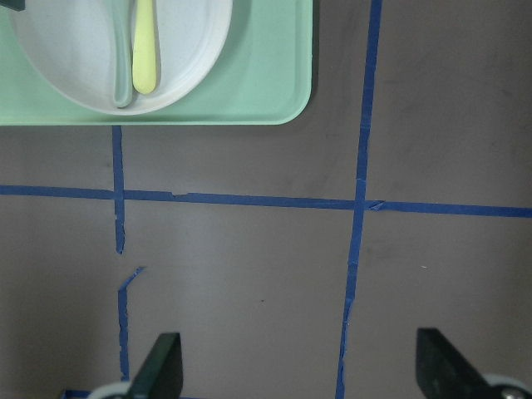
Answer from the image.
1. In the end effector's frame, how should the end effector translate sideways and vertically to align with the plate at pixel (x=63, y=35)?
left: 8.1 in, then up: 7.5 in
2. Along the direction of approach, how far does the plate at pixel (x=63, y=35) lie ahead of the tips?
8.6 in
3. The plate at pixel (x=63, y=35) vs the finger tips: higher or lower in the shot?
higher
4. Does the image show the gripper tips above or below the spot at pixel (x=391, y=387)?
above
